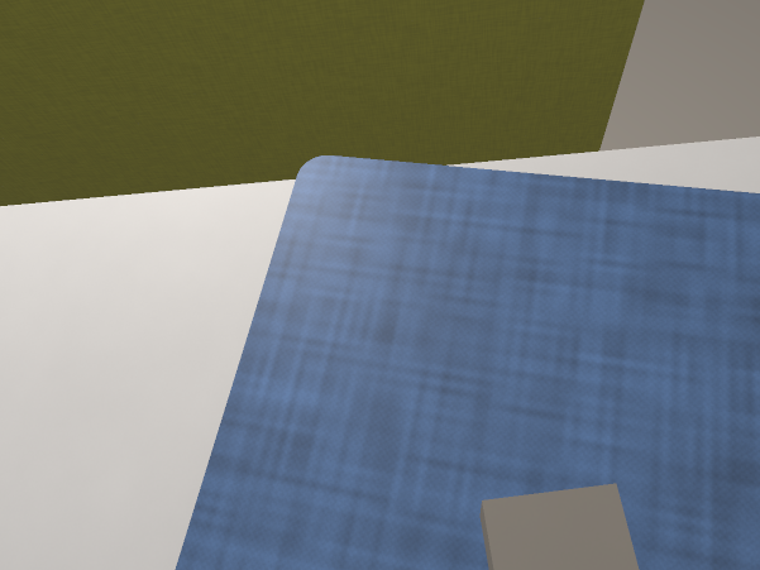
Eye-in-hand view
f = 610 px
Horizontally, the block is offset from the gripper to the right.
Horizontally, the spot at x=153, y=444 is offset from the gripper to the left.
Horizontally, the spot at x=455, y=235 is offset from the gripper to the right.
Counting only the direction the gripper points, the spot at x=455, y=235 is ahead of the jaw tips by 15.9 cm.
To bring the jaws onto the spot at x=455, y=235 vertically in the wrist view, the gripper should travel 4.6 cm up.
